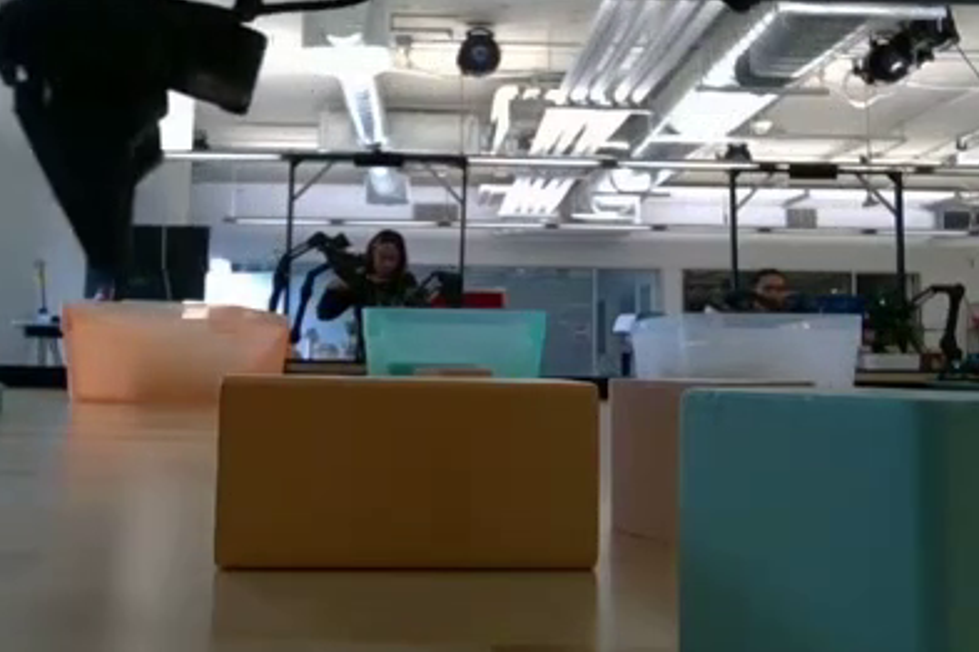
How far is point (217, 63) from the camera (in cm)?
40.0
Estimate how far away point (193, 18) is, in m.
0.40
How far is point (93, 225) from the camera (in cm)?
36.8
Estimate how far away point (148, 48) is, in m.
0.32
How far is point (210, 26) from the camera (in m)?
0.40
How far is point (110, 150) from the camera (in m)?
0.37
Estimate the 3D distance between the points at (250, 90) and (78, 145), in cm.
8.8
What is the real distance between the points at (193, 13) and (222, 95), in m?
0.05
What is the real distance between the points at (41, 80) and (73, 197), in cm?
7.1
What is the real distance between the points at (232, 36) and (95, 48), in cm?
9.8
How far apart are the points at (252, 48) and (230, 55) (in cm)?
1.2
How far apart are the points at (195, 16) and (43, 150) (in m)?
0.10
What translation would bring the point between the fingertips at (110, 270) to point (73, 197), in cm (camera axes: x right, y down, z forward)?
-0.3, -3.2, -3.4
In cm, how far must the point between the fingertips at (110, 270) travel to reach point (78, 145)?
6.4
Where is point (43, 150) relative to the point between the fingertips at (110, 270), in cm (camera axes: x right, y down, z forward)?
-1.2, -5.2, -4.4
